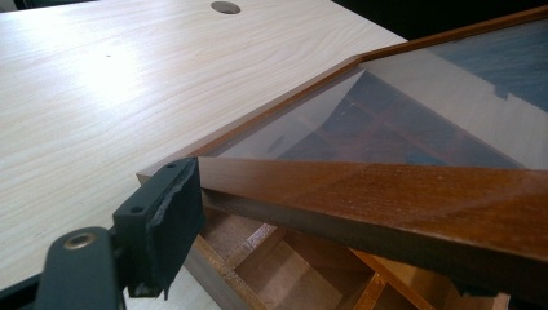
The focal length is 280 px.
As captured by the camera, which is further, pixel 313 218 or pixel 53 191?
pixel 53 191

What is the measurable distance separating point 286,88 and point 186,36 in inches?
6.25

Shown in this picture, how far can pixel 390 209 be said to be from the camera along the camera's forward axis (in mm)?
64

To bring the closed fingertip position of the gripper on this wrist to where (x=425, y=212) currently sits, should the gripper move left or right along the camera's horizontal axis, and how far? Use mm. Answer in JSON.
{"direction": "right", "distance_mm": 23}

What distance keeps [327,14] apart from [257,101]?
12.99 inches

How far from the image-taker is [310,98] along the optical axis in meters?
0.275

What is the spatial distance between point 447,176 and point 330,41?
0.444 meters

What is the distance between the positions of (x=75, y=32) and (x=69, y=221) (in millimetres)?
258

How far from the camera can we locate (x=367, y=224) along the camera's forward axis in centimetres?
6.3

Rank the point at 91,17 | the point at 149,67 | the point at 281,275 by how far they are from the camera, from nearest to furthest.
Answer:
the point at 281,275, the point at 149,67, the point at 91,17

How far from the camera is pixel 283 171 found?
0.103 metres

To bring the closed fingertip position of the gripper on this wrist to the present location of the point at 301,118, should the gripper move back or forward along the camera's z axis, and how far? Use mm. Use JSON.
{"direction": "forward", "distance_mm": 125}

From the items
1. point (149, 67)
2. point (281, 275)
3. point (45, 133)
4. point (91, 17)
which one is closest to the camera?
point (281, 275)

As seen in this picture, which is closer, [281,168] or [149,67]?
[281,168]

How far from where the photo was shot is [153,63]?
0.326 m

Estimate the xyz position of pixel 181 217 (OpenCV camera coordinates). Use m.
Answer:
(-0.028, 0.019, 0.084)

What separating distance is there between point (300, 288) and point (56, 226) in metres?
0.171

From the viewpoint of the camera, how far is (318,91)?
0.288 metres

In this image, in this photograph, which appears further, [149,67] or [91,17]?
[91,17]

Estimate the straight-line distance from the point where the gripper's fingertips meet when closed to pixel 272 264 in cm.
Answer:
11.2

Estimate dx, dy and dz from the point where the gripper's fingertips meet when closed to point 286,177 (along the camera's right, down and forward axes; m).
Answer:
(-0.005, 0.000, -0.016)

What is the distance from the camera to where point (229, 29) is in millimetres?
419

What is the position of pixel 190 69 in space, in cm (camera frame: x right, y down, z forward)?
(-10.0, -10.3, 33.3)

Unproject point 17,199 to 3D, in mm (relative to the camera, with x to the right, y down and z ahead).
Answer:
(-179, 31, 194)

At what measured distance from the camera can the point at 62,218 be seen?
0.629 feet

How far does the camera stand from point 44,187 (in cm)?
20.3

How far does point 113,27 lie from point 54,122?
17.7 centimetres
